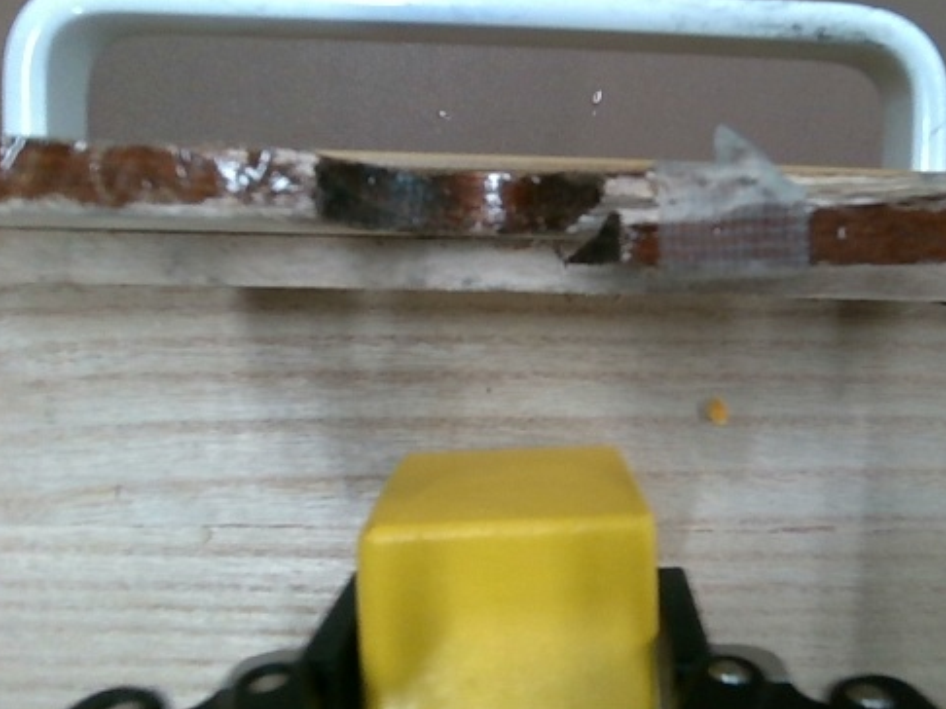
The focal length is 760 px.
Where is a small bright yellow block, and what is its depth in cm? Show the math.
Position in the image: (507, 563)
Opposite edges: (361, 620), (656, 620)
Apparent size = 656 − 361 = 295 px
Real size ≈ 5.0 cm
Depth = focal length × real size / apparent size = 760 × 5.0 / 295 = 12.9 cm
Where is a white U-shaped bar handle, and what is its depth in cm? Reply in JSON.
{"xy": [78, 14], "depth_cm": 12.4}
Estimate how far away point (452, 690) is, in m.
0.13
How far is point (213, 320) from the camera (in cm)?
16.0
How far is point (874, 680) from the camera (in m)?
0.11
